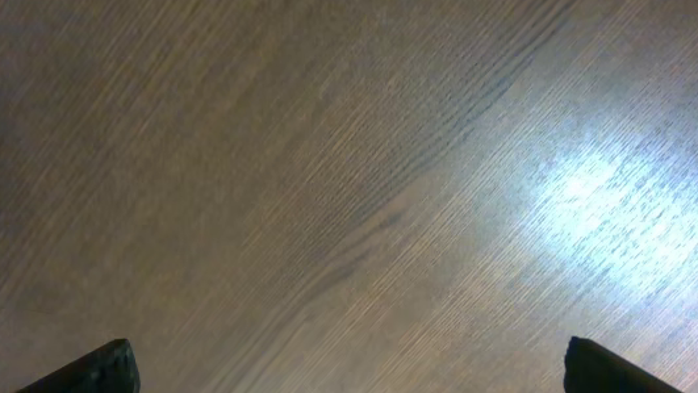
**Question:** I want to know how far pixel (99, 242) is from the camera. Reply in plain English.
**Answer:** The depth at pixel (99, 242) is 285 millimetres.

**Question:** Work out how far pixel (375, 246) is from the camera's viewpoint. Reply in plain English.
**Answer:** The distance between the lens and pixel (375, 246) is 299 millimetres.

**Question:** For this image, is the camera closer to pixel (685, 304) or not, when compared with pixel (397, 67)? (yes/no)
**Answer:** No

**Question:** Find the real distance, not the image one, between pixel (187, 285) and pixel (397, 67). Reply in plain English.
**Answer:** The straight-line distance between pixel (187, 285) and pixel (397, 67) is 206 millimetres.

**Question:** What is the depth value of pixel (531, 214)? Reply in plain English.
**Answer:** From the viewpoint of this photo, pixel (531, 214) is 303 millimetres away.

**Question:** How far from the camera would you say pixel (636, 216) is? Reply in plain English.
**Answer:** From the lens, pixel (636, 216) is about 309 millimetres away.

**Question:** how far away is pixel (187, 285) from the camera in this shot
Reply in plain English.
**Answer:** Pixel (187, 285) lies at roughly 295 millimetres from the camera.

